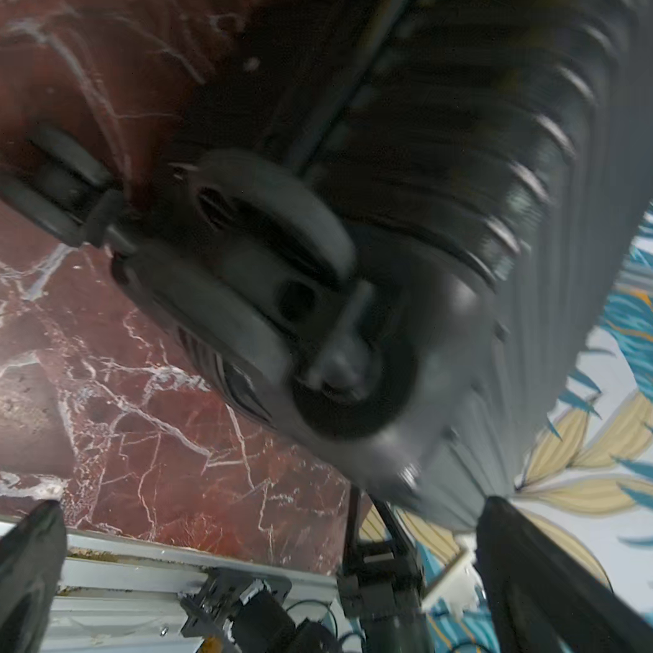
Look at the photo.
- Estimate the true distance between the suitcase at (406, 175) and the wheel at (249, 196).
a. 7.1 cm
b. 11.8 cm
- a
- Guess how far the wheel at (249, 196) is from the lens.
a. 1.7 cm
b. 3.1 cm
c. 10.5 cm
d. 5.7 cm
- c
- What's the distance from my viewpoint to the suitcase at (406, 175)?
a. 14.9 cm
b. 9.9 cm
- a
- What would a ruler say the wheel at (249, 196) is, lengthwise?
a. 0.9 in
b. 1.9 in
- b
